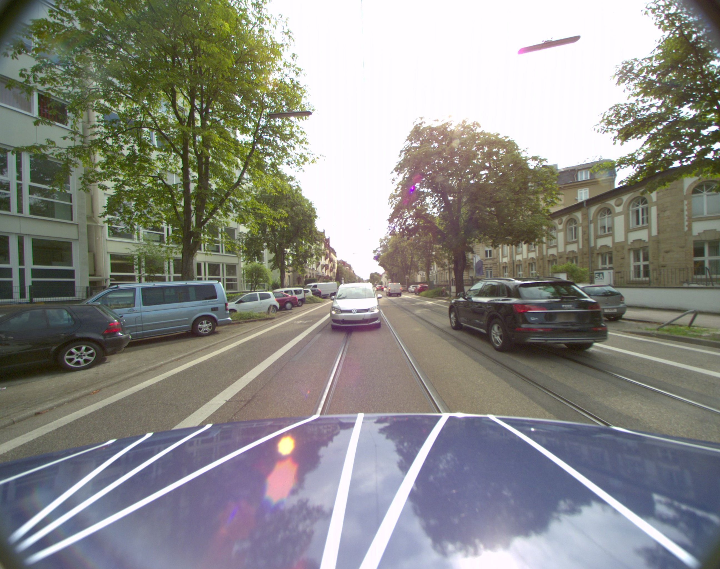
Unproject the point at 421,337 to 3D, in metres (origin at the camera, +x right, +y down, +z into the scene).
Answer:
(1.86, 1.56, 7.76)

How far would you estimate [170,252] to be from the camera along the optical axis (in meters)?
17.1

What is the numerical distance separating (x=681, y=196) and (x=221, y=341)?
2601cm

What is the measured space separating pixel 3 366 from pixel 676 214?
1123 inches

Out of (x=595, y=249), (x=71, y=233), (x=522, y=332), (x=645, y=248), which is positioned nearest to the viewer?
(x=522, y=332)

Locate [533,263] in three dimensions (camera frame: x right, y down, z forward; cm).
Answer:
(1953, -273, 2868)

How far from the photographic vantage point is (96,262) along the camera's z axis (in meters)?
16.3

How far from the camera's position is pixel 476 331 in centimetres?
655

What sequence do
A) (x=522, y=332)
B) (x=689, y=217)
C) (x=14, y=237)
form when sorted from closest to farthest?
(x=522, y=332) < (x=14, y=237) < (x=689, y=217)

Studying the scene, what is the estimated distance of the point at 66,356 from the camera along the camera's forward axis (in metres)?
5.16

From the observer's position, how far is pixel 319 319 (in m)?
13.0

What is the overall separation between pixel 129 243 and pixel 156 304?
13617mm

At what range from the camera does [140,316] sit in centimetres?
762

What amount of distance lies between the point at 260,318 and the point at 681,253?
24844mm

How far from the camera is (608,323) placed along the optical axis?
361 centimetres

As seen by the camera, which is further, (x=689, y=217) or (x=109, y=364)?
(x=689, y=217)

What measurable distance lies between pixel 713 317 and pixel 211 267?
116ft

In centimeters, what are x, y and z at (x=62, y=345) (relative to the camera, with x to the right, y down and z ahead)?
(-613, 119, 519)

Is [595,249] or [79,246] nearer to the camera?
[79,246]

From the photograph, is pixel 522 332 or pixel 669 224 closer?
pixel 522 332

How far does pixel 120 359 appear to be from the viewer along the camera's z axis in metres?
6.68

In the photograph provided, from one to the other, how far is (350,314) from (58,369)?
6.67 metres

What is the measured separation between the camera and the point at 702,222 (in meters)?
15.0
